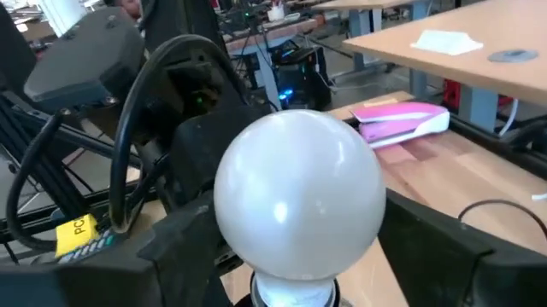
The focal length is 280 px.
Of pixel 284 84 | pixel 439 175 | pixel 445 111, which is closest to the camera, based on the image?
pixel 439 175

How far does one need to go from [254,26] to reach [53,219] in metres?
1.86

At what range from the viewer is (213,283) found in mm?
141

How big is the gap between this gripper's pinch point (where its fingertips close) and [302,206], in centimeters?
3.7

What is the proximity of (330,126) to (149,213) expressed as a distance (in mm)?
504

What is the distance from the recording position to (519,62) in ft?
1.63

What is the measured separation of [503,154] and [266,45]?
5.741 feet

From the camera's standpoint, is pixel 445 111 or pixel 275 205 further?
pixel 445 111

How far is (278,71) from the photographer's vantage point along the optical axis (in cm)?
230.7

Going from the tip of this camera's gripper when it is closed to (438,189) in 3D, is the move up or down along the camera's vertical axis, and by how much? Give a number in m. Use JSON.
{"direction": "down", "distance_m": 0.028}

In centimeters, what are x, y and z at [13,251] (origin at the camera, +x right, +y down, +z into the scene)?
(-50.4, 18.7, 53.9)

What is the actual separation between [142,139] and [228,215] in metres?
0.12

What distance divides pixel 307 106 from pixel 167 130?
2263 mm

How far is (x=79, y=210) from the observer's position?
544mm

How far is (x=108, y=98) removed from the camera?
148 mm

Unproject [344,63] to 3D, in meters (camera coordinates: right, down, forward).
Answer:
(0.834, -1.068, 3.277)

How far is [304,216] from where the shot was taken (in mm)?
73

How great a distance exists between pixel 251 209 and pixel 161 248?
0.079 ft

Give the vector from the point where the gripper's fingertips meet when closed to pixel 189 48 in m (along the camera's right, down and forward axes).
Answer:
(-0.055, -0.074, 0.037)

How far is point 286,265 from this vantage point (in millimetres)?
76

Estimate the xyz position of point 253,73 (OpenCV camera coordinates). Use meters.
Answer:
(-0.159, -0.637, 2.208)

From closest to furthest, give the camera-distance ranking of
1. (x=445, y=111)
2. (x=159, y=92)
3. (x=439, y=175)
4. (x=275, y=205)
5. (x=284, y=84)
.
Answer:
(x=275, y=205), (x=159, y=92), (x=439, y=175), (x=445, y=111), (x=284, y=84)

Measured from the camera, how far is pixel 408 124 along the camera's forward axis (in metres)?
0.47

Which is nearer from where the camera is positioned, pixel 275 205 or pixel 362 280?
pixel 275 205

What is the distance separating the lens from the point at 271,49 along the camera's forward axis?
1.97m

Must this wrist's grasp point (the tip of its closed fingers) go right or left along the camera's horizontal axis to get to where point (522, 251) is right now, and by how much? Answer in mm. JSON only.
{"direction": "right", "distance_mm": 44}

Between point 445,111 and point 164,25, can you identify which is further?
point 445,111
